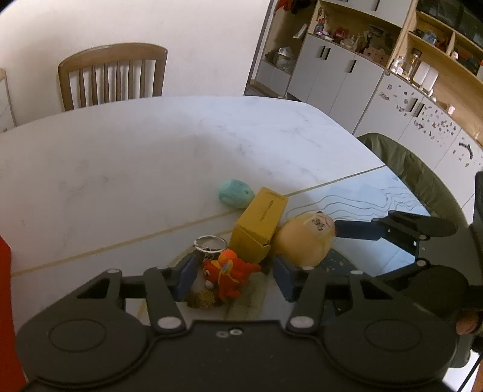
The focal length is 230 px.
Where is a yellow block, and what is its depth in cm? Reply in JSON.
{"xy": [254, 230], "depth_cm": 17.8}
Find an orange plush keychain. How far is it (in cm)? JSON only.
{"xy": [228, 271], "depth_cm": 15.5}
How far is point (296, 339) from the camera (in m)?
0.054
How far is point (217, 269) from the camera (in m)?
0.159
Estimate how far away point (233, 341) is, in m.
0.053
